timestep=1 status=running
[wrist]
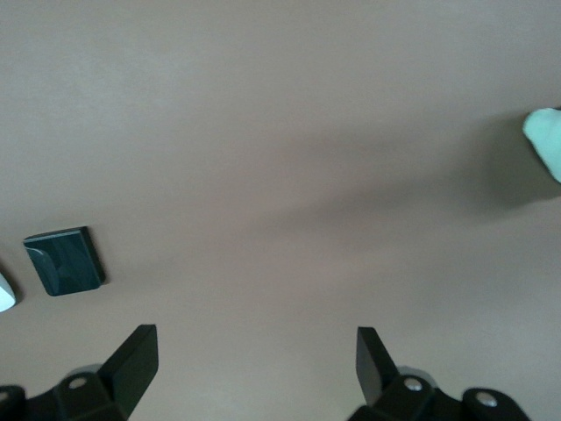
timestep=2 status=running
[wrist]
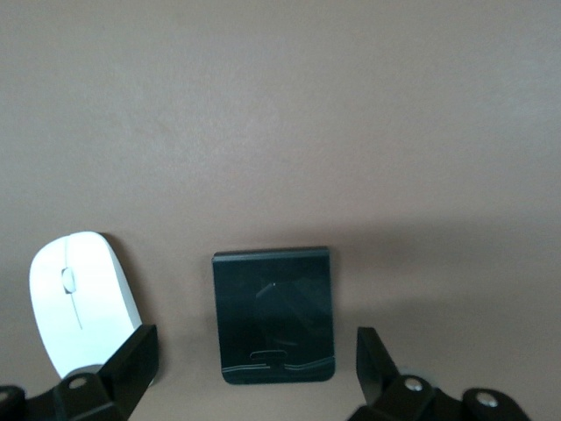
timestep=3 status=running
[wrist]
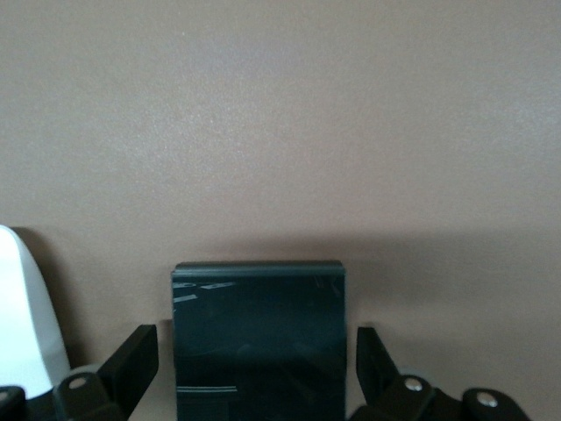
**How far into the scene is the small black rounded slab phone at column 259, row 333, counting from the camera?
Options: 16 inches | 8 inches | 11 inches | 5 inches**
5 inches

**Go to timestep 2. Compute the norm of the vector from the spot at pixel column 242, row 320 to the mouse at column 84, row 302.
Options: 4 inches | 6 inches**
4 inches

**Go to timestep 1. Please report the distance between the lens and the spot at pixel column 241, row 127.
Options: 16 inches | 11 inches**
16 inches

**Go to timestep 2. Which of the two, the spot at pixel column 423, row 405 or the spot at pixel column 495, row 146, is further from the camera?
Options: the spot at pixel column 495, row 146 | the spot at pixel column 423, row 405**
the spot at pixel column 495, row 146

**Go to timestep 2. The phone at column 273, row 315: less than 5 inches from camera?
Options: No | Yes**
No

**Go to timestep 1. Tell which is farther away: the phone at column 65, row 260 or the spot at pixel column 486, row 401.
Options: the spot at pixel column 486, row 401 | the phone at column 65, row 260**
the phone at column 65, row 260

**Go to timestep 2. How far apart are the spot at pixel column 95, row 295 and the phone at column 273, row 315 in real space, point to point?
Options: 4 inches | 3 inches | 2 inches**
4 inches

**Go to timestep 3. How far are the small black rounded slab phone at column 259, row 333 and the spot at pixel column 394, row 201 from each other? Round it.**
3 inches.

